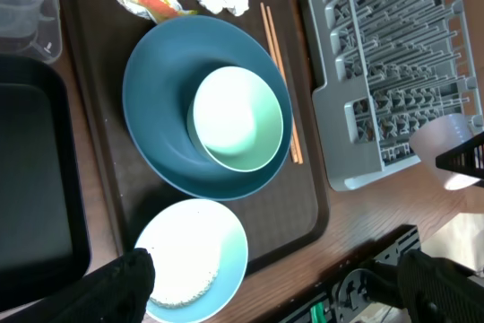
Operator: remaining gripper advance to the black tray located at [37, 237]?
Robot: 0.120 m
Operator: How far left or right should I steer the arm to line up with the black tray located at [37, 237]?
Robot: left by 0.203 m
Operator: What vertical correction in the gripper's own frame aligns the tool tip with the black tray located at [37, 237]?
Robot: down by 0.093 m
